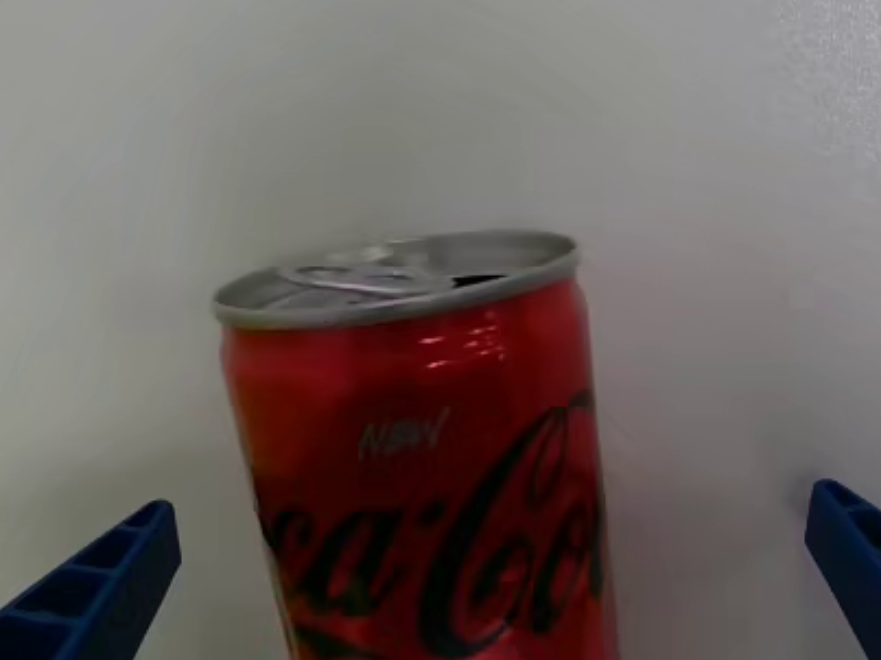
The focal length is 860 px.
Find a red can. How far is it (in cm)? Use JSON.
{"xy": [444, 595], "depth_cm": 10.5}
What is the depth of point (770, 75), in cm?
13.2
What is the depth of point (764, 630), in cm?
15.1
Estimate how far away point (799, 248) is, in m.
0.136
